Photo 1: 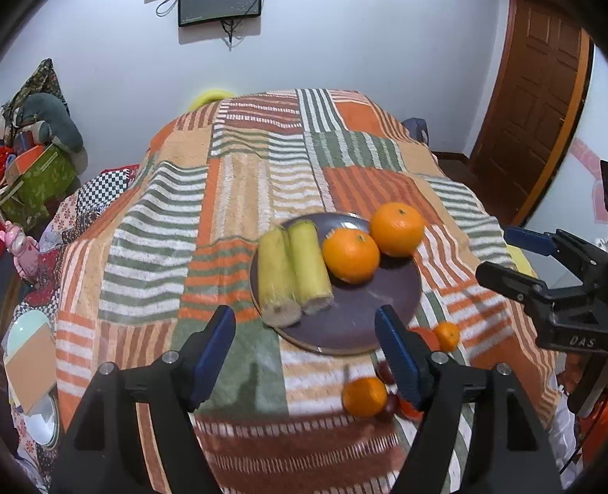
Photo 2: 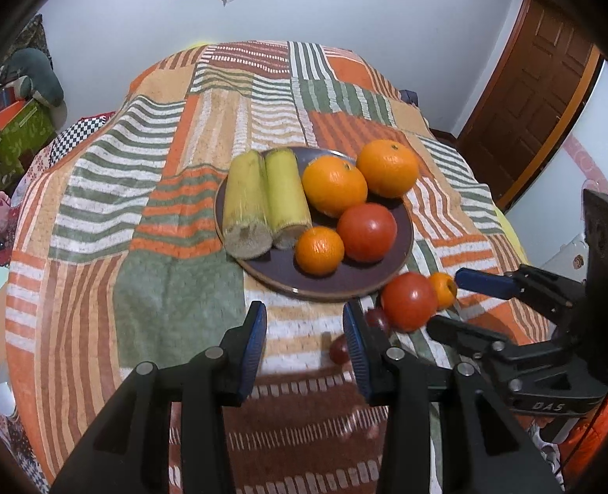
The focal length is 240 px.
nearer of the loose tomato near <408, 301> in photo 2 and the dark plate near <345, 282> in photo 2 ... loose tomato
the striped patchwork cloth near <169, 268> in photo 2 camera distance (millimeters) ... 174
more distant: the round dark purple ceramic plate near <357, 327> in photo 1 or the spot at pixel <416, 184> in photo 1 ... spot at pixel <416, 184> in photo 1
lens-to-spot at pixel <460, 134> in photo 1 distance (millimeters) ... 1645
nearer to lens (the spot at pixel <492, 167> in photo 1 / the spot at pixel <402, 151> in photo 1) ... spot at pixel <402, 151> in photo 1
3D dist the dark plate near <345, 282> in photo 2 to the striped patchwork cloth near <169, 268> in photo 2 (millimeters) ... 143
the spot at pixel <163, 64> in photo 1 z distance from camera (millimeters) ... 786
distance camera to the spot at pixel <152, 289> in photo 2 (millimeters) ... 156
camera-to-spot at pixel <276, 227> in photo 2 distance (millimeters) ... 182
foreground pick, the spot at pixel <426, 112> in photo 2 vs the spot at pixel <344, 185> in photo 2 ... spot at pixel <344, 185> in photo 2
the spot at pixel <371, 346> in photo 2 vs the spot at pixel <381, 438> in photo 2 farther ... spot at pixel <381, 438> in photo 2
